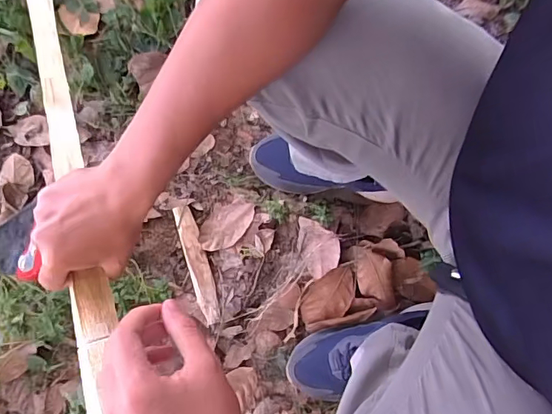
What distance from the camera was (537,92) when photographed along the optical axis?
0.272 metres

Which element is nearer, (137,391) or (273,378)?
(137,391)

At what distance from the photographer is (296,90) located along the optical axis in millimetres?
420

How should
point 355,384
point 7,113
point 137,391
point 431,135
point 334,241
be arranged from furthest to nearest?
point 7,113, point 334,241, point 355,384, point 431,135, point 137,391

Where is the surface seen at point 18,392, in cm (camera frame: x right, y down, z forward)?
(-43.6, 31.4, 78.3)

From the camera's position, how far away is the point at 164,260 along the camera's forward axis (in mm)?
843

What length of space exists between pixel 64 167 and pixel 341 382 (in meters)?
0.516

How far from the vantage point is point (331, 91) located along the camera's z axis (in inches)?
16.64

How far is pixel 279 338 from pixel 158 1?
63.6 centimetres

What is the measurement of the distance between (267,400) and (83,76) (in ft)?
2.146

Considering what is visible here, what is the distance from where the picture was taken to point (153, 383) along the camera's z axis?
30.0 cm

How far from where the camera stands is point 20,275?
0.495 m

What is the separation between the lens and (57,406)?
2.564 ft

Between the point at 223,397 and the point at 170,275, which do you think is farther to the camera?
the point at 170,275

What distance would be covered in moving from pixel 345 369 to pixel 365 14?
0.529 metres

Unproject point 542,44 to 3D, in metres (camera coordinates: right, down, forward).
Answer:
(0.153, -0.093, 0.263)

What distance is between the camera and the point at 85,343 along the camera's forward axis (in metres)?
0.425

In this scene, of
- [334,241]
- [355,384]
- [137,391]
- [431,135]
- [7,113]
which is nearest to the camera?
[137,391]

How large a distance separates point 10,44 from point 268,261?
61.4cm

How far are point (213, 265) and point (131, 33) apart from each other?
451 millimetres

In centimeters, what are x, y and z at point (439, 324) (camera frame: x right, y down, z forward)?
(18.1, 13.0, 51.2)

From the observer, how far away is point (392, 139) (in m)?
0.471

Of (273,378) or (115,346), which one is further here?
(273,378)
